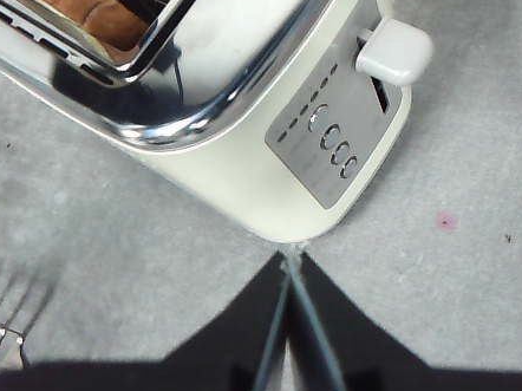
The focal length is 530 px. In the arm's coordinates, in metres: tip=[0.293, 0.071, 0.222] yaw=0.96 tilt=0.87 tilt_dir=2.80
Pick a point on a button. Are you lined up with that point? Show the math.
Button: pixel (393, 52)
Spot straight below the gripper: (403, 355)
Gap right in the picture ≈ 0.022 m
Gap up in the picture ≈ 0.113 m
Picture right, in the arm's axes = (cos(yaw), sin(yaw)) = (cos(0.96), sin(0.96)) = (0.574, 0.819)
Picture up, in the arm's axes = (-sin(yaw), cos(yaw)) = (-0.819, 0.574)
Move = gap right * picture right + gap up * picture up = 0.022 * (0.574, 0.819) + 0.113 * (-0.819, 0.574) = (-0.080, 0.083) m
Goal = tip + move = (0.293, 0.071) + (-0.080, 0.083) = (0.213, 0.154) m
Distance to move = sqrt((-0.080)^2 + 0.083^2) = 0.115 m
Lined up (within 0.02 m)? 0.115 >= 0.02, so no
